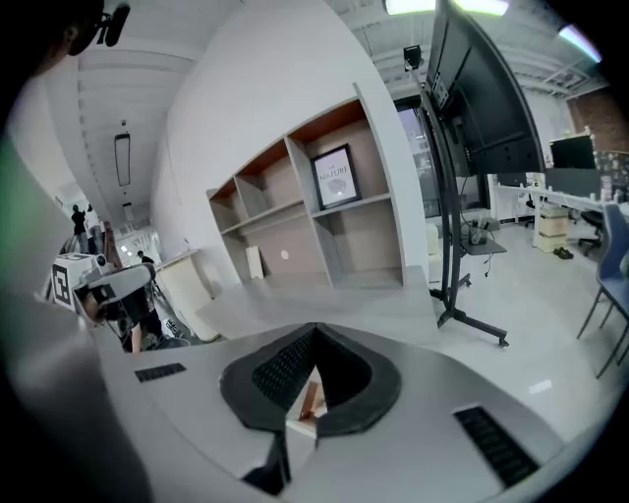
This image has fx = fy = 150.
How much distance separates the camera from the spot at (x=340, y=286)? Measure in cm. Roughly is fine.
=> 54cm
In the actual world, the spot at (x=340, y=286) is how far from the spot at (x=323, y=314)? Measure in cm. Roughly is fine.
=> 15cm
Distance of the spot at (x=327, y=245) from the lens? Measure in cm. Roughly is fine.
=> 55cm
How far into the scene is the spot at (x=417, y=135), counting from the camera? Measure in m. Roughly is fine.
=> 2.14m
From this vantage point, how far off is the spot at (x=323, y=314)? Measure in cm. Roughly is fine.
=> 42cm
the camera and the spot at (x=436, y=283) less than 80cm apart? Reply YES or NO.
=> NO
